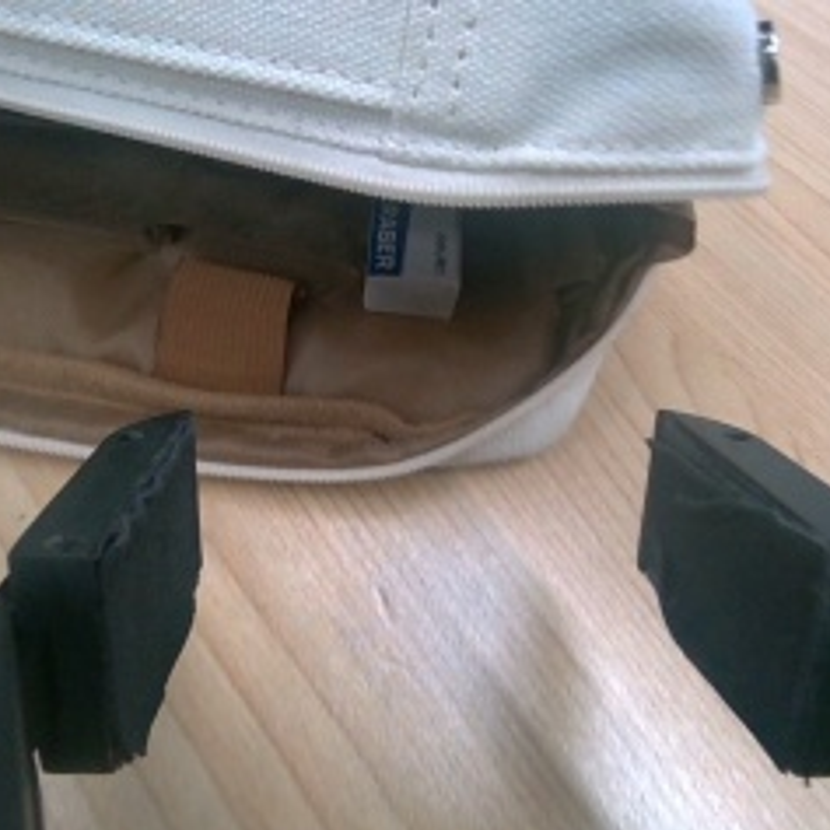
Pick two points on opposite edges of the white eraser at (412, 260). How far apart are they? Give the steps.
Real size ~ 1.8 cm
Opposite edges: (367, 255), (461, 266)
Size in the image = sqrt((461 - 367)**2 + (266 - 255)**2) = 95 px
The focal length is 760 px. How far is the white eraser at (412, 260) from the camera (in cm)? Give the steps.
Depth = focal length * real size / size in the image = 760 * 1.8 / 95 = 14.4 cm
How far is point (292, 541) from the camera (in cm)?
14.1
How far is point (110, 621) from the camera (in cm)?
6.6
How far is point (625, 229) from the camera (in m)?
0.132
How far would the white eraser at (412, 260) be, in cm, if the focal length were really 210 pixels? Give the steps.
Depth = focal length * real size / size in the image = 210 * 1.8 / 95 = 4.0 cm
